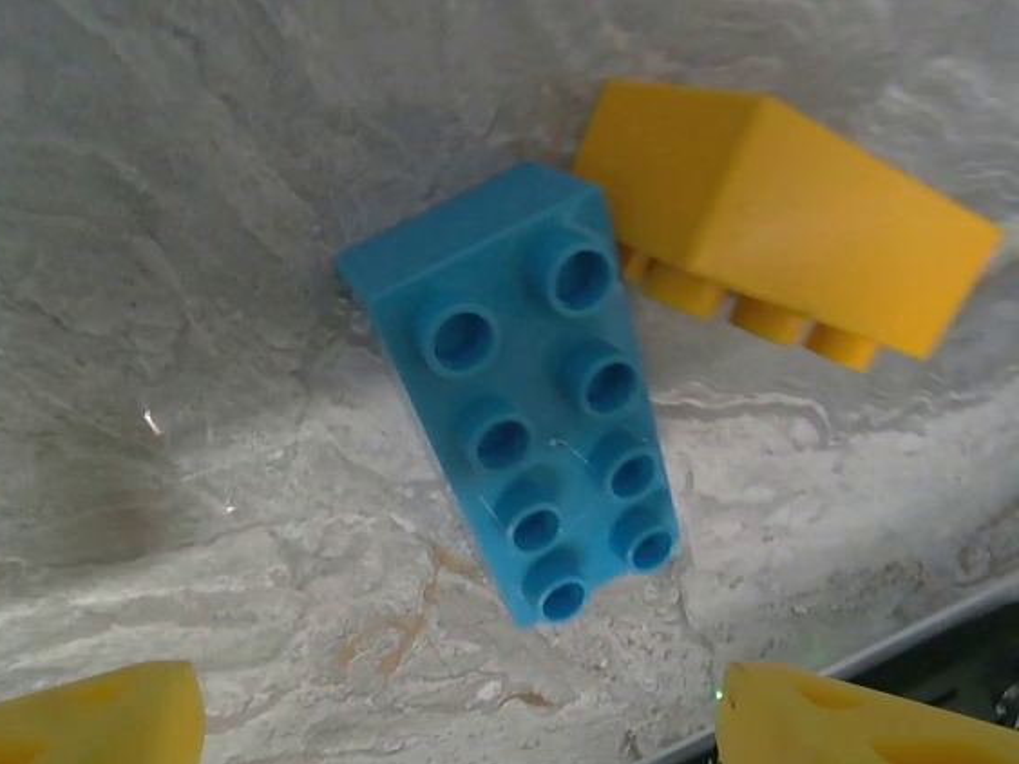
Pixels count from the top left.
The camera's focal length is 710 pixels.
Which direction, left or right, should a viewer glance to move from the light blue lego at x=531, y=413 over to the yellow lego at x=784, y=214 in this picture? right
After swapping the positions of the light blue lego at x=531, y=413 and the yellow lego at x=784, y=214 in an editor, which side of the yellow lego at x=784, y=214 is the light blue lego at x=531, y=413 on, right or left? right
